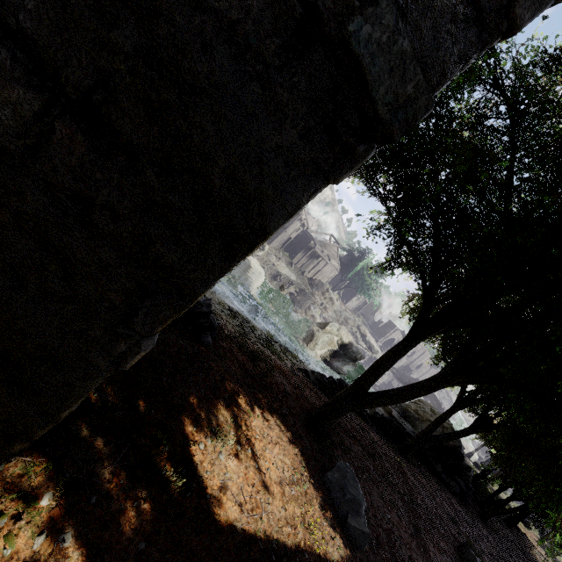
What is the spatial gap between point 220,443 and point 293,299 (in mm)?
33097

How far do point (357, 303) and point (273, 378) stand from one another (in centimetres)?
6347

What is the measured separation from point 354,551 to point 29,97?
7024 mm

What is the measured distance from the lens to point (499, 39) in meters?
1.78

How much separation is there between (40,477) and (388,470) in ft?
33.6

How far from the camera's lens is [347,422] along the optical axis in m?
9.86

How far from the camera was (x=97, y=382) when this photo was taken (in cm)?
211

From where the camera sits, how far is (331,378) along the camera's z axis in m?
11.9

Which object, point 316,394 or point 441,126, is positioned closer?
point 441,126

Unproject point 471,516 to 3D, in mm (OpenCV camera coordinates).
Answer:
(9978, 12317, 14680)

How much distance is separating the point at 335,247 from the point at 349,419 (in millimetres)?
43570

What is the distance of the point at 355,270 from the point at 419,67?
5720 cm

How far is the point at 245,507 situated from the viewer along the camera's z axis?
3729mm

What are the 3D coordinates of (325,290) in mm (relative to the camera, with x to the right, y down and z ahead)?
(7476, 1554, 47375)

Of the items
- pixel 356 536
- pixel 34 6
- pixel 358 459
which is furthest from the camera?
pixel 358 459

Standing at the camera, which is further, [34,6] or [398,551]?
[398,551]

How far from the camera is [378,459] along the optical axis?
31.1 ft

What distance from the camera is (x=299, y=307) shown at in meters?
36.8

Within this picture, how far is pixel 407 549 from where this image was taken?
6492 mm

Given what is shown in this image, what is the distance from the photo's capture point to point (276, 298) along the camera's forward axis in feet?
91.4

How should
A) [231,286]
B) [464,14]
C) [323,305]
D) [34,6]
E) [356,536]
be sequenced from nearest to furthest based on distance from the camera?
[34,6]
[464,14]
[356,536]
[231,286]
[323,305]

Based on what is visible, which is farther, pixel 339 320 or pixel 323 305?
pixel 339 320

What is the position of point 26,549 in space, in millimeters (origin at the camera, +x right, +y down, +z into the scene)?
(-1787, 1886, 1976)
